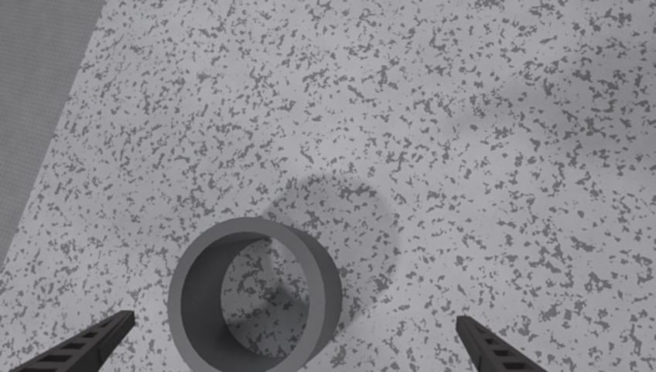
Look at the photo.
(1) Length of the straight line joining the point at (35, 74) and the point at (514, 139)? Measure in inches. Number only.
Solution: 63.1
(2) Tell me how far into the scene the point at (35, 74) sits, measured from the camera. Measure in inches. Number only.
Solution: 53.6
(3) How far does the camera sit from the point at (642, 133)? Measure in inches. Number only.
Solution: 9.3
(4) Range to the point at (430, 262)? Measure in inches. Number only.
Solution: 9.8
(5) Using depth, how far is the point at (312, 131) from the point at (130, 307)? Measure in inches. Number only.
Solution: 7.1
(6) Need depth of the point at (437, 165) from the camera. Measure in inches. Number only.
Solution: 10.2
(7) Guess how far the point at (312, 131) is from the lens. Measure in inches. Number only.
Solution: 11.2
